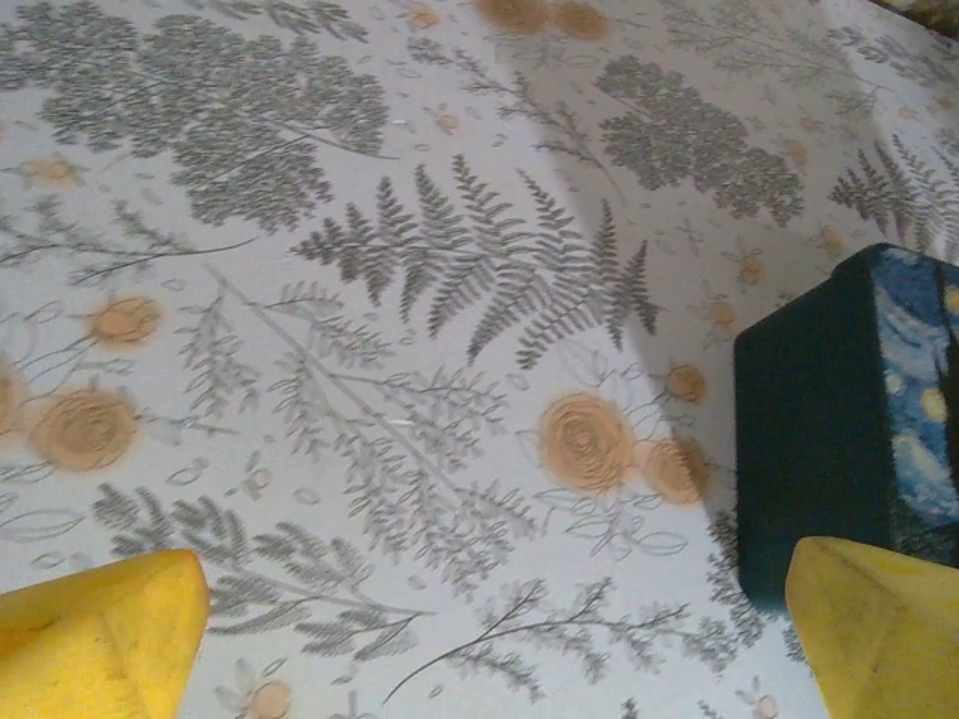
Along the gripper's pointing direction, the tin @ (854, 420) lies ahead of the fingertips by 10 centimeters.
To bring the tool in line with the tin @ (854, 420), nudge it right.
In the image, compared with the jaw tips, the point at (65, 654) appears lower.
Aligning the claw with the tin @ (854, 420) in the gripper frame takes 12 centimeters to the right and 3 centimeters down.
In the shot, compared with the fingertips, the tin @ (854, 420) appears higher.
